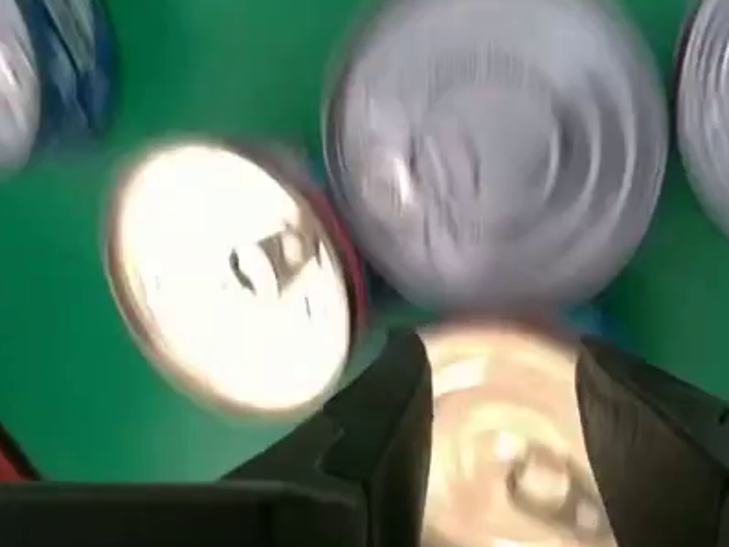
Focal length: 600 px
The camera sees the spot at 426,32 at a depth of 13.2 centimetres.
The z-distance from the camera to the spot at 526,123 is 12.8 centimetres.
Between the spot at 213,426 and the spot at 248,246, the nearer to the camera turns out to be the spot at 248,246.
